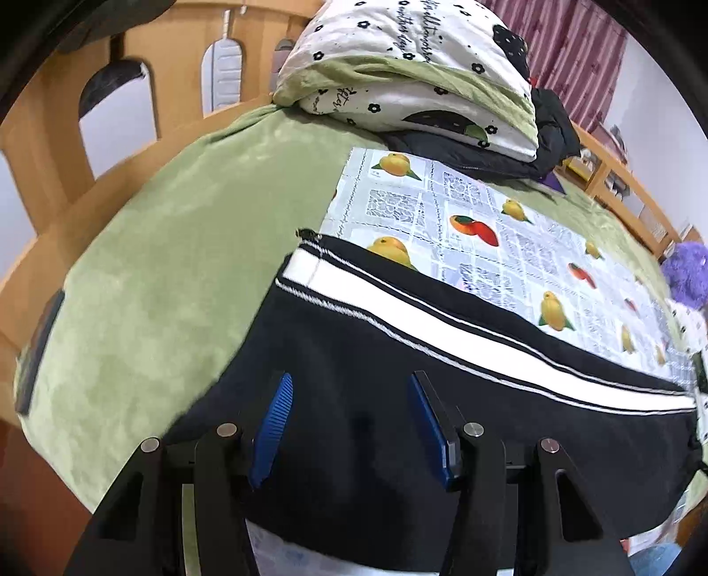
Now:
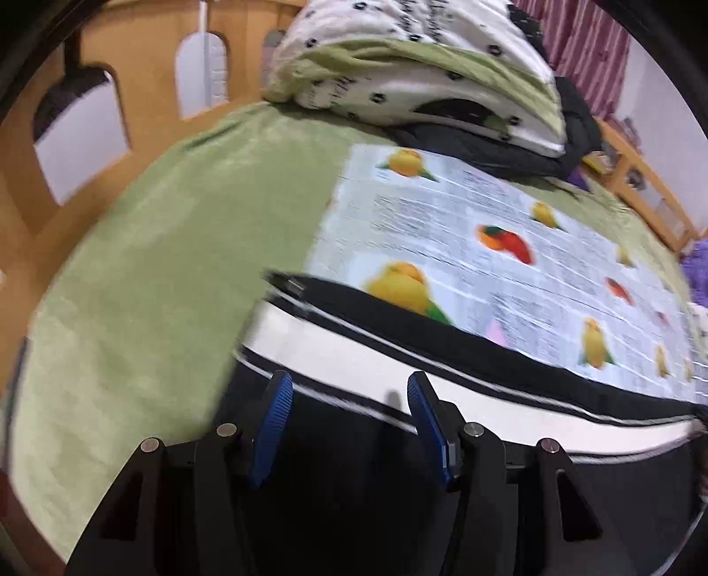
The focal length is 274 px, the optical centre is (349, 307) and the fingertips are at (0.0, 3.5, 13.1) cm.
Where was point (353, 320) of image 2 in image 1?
[354, 264]
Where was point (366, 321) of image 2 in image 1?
[363, 266]
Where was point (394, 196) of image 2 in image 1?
[385, 191]
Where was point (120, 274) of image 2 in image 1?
[158, 237]
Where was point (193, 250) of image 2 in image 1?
[222, 222]
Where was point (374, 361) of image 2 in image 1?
[369, 290]
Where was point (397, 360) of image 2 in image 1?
[385, 291]
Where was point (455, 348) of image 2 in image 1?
[433, 291]
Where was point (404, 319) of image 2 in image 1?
[396, 268]
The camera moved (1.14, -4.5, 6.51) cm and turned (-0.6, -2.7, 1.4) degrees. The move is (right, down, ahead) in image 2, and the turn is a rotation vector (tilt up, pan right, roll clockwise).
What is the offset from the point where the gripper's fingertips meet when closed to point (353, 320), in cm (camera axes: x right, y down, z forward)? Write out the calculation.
Match in image 1: (354, 264)
Lens distortion: small
Without the rotation = (354, 264) rotated by (0.6, 2.7, -1.4) degrees = (366, 261)
Shift in y = 261 - 320 = -59 px
Pixels from centre = 261 - 307 = -46 px
Depth = (focal length * move down - pixels from centre * move ahead) / shift = (274 * (-4.5) - (-46) * 6.51) / (-59) = (-1233 - (-299.46)) / (-59) = -933.54 / (-59) = 15.8 cm
Right of the camera = (x - centre x) * depth / focal length = (353 - 349) * 15.8 / 274 = 0.2 cm
Down from the camera = (y - centre y) * depth / focal length = (320 - 307) * 15.8 / 274 = 0.7 cm
Offset = (right, down, depth) - fingertips = (0.2, 0.7, 15.8) - (0.0, 3.5, 13.1) = (0.2, -2.8, 2.7) cm
Between the fingers? no
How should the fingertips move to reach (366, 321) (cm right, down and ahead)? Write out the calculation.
Match in image 1: (363, 266)
Lens distortion: small
Without the rotation = (363, 266) rotated by (0.6, 2.7, -1.4) degrees = (375, 262)
Shift in y = 262 - 321 = -59 px
Pixels from centre = 262 - 307 = -45 px
Depth = (focal length * move down - pixels from centre * move ahead) / shift = (274 * (-4.5) - (-45) * 6.51) / (-59) = (-1233 - (-292.95)) / (-59) = -940.05 / (-59) = 15.9 cm
Right of the camera = (x - centre x) * depth / focal length = (366 - 349) * 15.9 / 274 = 1.0 cm
Down from the camera = (y - centre y) * depth / focal length = (321 - 307) * 15.9 / 274 = 0.8 cm
Offset = (right, down, depth) - fingertips = (1.0, 0.8, 15.9) - (0.0, 3.5, 13.1) = (1.0, -2.7, 2.8) cm
Between the fingers? no
